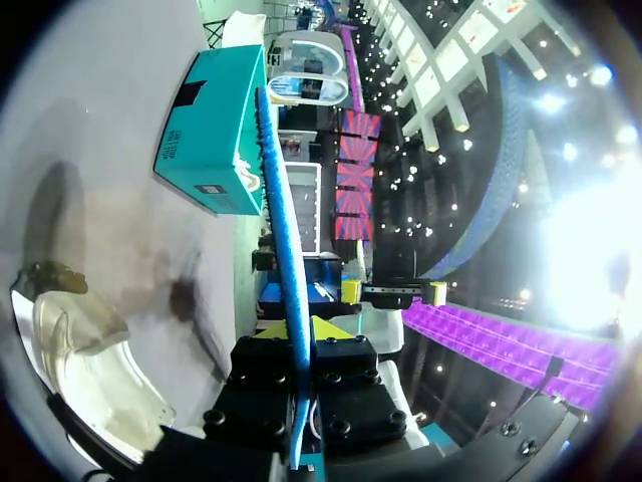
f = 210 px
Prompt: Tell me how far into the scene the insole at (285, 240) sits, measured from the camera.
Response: 7 cm.

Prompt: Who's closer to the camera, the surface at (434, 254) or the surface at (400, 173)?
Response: The surface at (434, 254).

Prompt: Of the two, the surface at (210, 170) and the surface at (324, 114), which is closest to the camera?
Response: The surface at (210, 170).

